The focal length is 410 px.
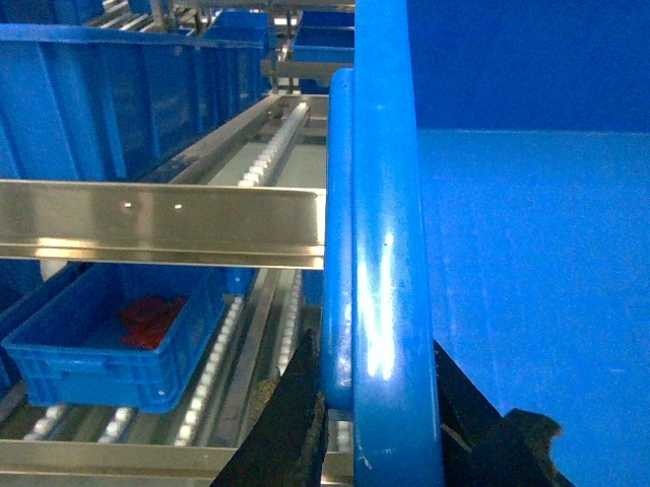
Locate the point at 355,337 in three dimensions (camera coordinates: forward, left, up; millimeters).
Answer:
(78, -4, -16)

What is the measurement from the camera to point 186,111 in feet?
2.148

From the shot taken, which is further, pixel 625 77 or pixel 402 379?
pixel 625 77

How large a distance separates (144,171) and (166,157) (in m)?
0.076

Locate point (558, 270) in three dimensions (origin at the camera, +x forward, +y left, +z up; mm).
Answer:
(256, -137, -11)

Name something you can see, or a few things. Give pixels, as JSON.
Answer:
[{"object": "small tray", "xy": [112, 340]}]

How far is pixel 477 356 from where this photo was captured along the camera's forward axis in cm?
23.2

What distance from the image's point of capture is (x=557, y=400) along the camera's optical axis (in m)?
0.223

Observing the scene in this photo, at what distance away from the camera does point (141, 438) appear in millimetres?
863

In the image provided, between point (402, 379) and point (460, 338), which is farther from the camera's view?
point (460, 338)

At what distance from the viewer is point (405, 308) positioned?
0.261ft

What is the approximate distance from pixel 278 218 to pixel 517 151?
268 millimetres

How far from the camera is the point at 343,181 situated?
0.325 ft

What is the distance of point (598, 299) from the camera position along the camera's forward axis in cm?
24.9

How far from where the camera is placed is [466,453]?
7.1 centimetres

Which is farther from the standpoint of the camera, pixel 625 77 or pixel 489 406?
pixel 625 77

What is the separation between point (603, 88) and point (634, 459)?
0.212m

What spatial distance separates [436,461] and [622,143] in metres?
0.313
